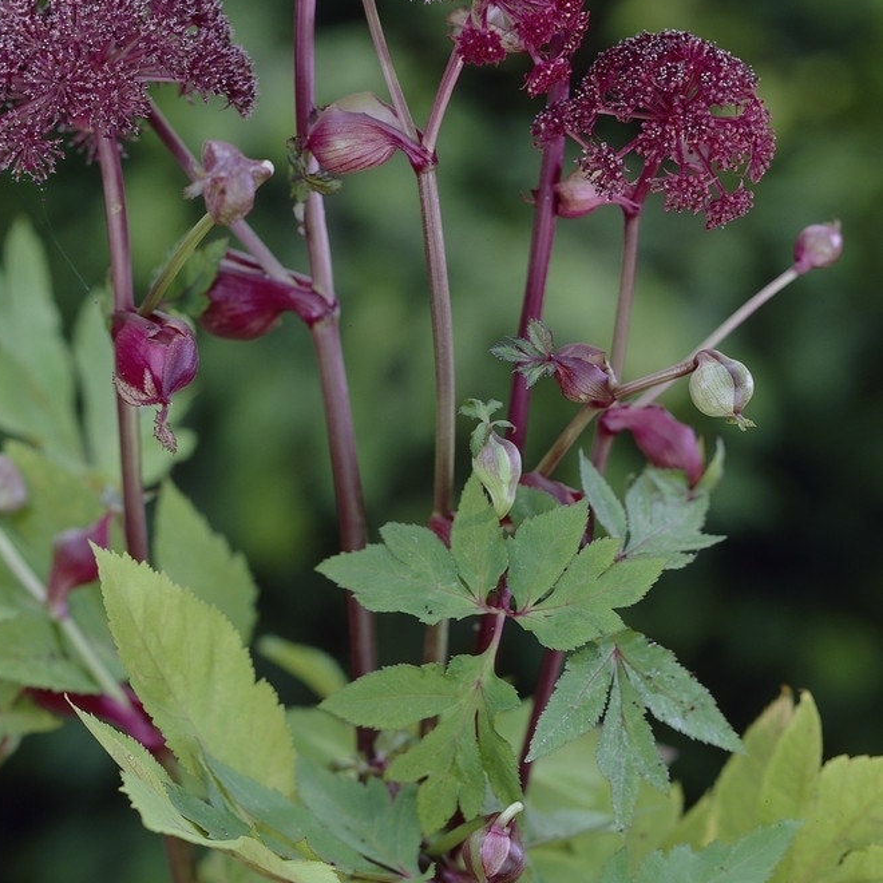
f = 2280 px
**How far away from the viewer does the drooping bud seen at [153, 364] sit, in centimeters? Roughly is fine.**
73cm

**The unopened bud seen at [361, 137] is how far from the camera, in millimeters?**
745mm

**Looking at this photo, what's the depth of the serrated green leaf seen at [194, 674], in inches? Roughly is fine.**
30in

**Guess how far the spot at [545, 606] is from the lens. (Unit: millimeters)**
728mm

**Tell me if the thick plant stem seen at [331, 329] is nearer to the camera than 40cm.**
No

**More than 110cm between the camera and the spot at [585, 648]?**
No

